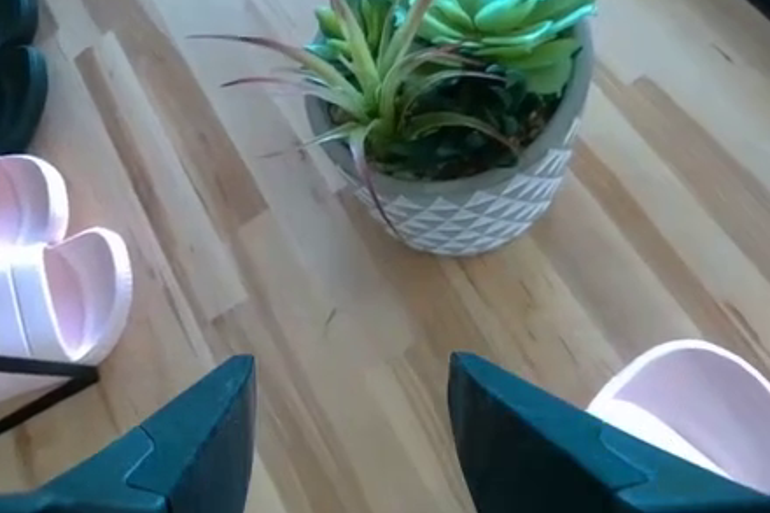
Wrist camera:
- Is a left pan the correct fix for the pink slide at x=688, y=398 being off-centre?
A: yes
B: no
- B: no
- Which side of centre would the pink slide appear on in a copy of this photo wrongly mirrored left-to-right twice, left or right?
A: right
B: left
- A: right
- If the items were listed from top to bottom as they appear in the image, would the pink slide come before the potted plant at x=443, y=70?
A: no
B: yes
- A: no
